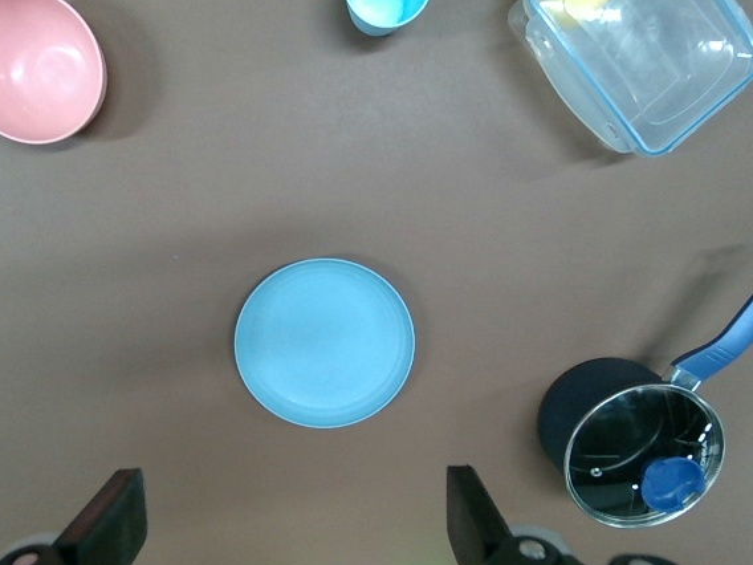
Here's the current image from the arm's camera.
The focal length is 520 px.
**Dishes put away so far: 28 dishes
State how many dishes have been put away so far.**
28 dishes

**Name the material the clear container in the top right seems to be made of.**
Clear plastic

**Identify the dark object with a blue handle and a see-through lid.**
It is a saucepan with a glass lid.

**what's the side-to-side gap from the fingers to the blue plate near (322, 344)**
right by 4 mm

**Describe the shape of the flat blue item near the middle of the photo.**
It is round.

